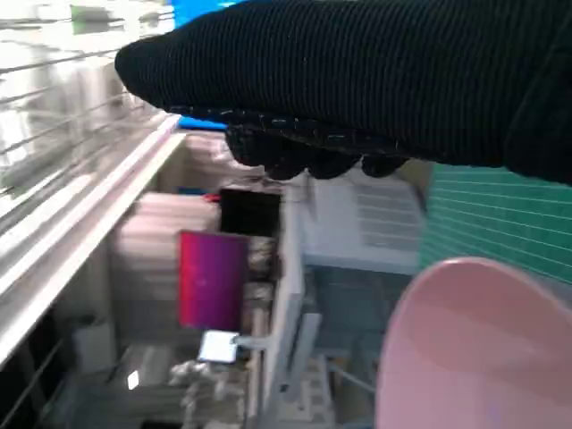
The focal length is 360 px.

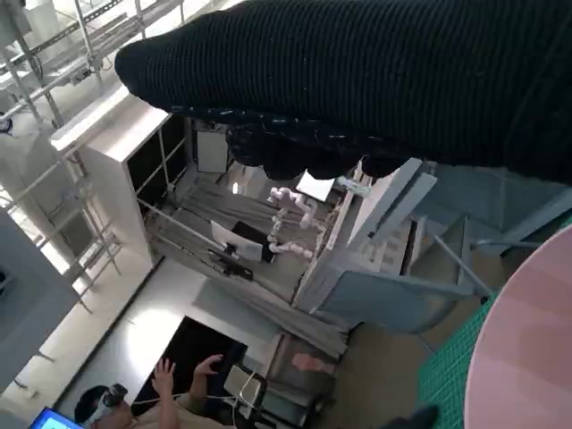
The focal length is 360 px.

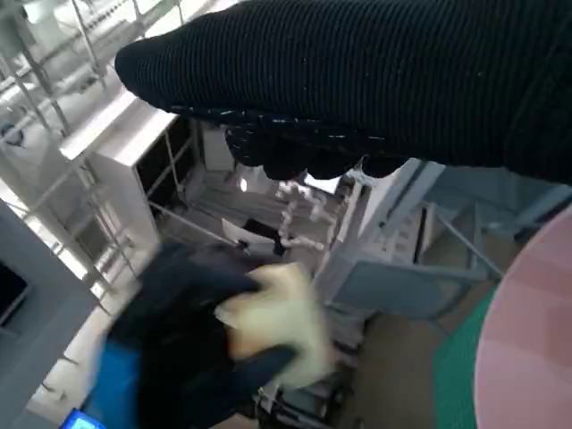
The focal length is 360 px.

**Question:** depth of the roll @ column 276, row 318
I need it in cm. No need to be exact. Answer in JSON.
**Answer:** {"estimate_cm": 19}

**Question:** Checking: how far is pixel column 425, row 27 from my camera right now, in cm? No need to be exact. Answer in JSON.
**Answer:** {"estimate_cm": 6}

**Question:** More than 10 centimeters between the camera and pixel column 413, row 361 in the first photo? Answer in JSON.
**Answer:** {"estimate": true}

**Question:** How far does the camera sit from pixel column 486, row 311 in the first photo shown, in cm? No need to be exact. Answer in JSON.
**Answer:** {"estimate_cm": 20}

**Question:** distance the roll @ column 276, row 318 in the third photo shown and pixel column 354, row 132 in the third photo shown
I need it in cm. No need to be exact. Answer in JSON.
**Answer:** {"estimate_cm": 13}

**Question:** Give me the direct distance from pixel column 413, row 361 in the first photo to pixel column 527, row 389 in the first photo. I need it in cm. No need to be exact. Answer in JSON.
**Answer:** {"estimate_cm": 7}

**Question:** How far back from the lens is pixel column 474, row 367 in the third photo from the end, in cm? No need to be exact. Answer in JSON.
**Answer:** {"estimate_cm": 22}

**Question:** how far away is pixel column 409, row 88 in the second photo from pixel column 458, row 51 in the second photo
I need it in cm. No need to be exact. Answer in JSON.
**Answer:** {"estimate_cm": 1}

